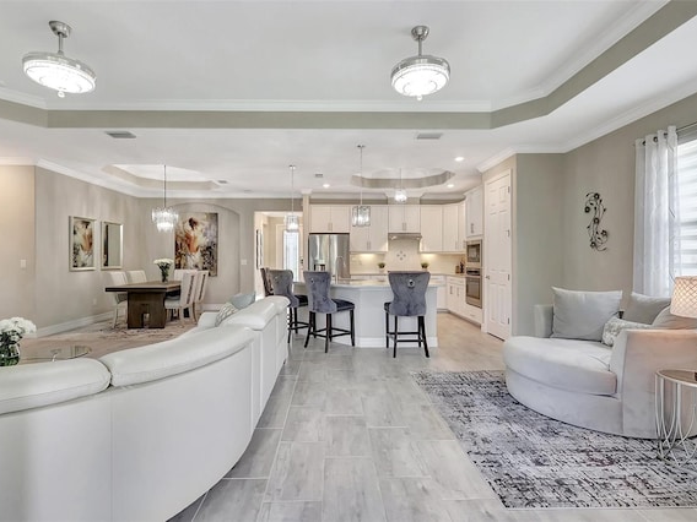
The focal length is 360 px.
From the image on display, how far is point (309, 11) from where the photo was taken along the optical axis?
257 centimetres

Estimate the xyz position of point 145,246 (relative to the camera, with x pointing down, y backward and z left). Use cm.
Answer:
(-33, -839, 475)

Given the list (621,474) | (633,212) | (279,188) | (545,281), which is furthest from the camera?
(279,188)

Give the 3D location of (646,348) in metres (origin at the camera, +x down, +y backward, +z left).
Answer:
(0.58, -2.45, -1.98)

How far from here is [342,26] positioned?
2.73 meters

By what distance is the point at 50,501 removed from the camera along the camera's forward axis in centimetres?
115

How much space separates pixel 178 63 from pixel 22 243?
4.45m

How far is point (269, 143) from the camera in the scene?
4.64 m

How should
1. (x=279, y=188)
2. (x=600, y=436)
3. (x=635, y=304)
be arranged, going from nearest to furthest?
(x=600, y=436) → (x=635, y=304) → (x=279, y=188)

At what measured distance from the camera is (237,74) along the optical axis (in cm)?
343

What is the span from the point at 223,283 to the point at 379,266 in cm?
374

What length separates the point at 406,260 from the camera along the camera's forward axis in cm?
853

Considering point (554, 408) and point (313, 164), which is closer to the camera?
point (554, 408)

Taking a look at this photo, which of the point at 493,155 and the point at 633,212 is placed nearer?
the point at 633,212

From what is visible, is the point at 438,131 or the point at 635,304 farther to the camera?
the point at 438,131

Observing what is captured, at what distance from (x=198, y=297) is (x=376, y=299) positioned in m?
3.77

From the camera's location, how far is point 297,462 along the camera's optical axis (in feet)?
7.14

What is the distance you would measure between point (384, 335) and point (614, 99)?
3641 millimetres

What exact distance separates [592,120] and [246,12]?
12.3 feet

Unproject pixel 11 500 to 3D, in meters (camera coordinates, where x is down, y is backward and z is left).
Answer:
(0.73, -1.09, 1.03)

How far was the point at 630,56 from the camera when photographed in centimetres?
277

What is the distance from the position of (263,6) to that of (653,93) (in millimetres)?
3504

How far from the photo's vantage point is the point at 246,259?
8.58 m
